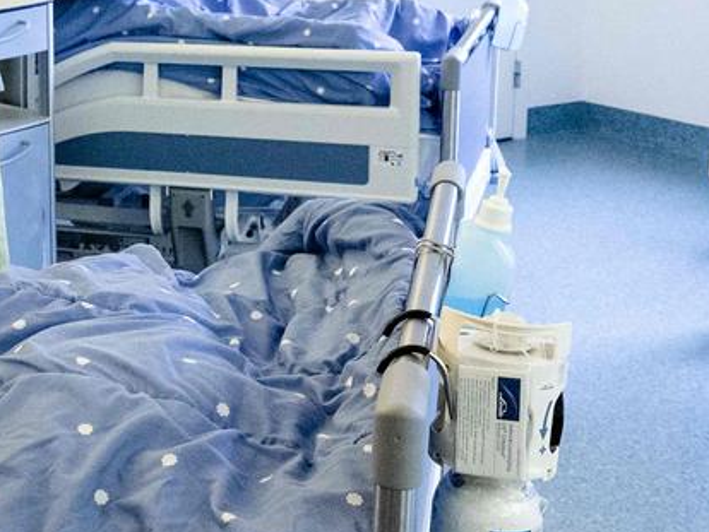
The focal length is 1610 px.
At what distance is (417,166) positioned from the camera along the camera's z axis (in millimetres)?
3329

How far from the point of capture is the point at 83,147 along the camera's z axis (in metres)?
3.45

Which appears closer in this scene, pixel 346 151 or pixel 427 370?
pixel 427 370

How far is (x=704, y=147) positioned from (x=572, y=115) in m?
0.62

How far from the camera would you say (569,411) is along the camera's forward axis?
3439 millimetres

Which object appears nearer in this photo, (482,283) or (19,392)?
(19,392)

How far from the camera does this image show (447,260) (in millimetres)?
1885

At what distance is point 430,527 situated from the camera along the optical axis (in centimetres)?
156

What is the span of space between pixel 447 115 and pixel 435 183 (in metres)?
0.90

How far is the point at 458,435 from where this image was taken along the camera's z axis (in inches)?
58.0

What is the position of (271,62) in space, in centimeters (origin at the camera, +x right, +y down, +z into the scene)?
(-17, -42, 326)

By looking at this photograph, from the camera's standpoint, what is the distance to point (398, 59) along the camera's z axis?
10.5ft

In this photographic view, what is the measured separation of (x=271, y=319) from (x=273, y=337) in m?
0.05

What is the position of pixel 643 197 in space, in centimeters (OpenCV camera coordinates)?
(92, -22, 527)

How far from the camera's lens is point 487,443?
1458 mm

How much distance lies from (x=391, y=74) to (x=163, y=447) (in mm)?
1724

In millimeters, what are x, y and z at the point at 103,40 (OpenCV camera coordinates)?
(-544, -490, 3437)

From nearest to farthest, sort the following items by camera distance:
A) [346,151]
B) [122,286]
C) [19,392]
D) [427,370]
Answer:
[427,370] < [19,392] < [122,286] < [346,151]

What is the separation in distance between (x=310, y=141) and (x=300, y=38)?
0.71 ft

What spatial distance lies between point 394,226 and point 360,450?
2.15 ft

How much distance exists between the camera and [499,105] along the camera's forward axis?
597 cm

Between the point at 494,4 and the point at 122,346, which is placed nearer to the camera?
the point at 122,346

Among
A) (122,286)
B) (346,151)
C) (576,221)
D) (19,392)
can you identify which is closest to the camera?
(19,392)
